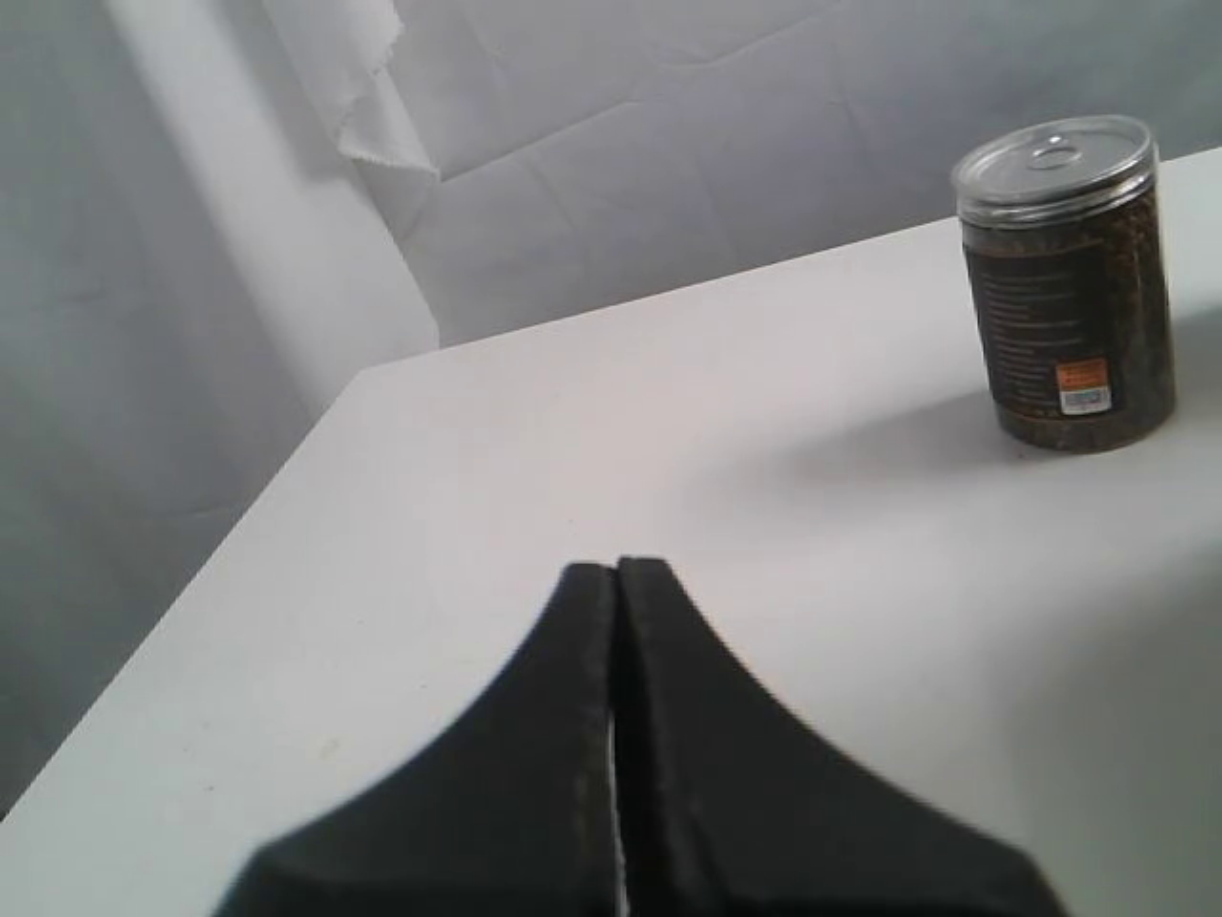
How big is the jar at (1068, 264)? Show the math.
Real size ~ 13.4 cm
Edges: (1050, 122), (1092, 454)
Size in the image = sqrt((1092 - 1050)**2 + (454 - 122)**2) = 335 px
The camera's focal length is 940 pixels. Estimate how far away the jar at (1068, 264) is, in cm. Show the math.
Distance = focal length * real size / size in the image = 940 * 13.4 / 335 = 37.6 cm
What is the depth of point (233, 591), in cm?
54.1
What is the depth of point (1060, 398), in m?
0.378
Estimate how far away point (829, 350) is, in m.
0.529
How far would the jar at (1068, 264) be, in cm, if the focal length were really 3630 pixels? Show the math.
Distance = focal length * real size / size in the image = 3630 * 13.4 / 335 = 145.2 cm
